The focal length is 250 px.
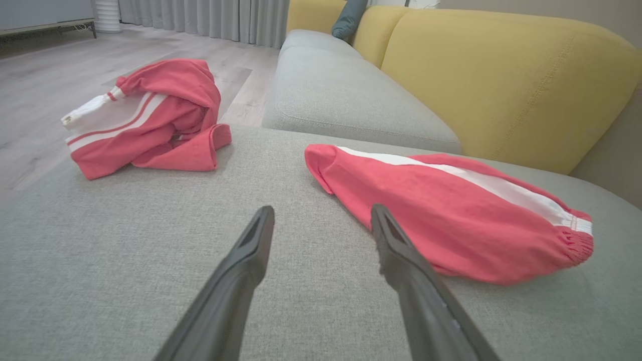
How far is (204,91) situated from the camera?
28.3 centimetres

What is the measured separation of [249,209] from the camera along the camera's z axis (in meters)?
0.249

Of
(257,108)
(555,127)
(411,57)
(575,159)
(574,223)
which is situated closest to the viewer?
(574,223)

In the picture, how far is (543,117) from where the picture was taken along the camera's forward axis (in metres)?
0.575

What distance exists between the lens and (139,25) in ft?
9.800

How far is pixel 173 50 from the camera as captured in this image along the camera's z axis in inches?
87.85

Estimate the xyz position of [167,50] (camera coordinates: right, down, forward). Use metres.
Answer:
(-1.409, -1.291, 2.189)

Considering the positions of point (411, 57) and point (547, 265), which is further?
point (411, 57)

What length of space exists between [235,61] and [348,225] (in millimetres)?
2584

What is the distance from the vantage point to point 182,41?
8.603 feet

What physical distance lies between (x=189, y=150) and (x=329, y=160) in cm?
15.6

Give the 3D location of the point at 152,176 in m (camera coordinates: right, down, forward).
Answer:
(-0.187, -0.016, 0.268)

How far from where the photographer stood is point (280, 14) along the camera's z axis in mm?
3121

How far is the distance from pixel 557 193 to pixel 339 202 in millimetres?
421

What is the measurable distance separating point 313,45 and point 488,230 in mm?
1621

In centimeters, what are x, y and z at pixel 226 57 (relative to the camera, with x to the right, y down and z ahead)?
(-91.6, -130.3, 235.9)

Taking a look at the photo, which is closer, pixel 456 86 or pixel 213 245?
pixel 213 245

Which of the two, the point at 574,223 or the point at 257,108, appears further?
the point at 257,108

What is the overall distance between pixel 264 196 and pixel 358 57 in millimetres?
1575

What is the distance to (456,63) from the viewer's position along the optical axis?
822 mm

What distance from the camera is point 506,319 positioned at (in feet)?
0.671

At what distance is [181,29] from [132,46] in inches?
49.88

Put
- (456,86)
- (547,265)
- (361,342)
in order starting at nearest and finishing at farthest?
(361,342) < (547,265) < (456,86)
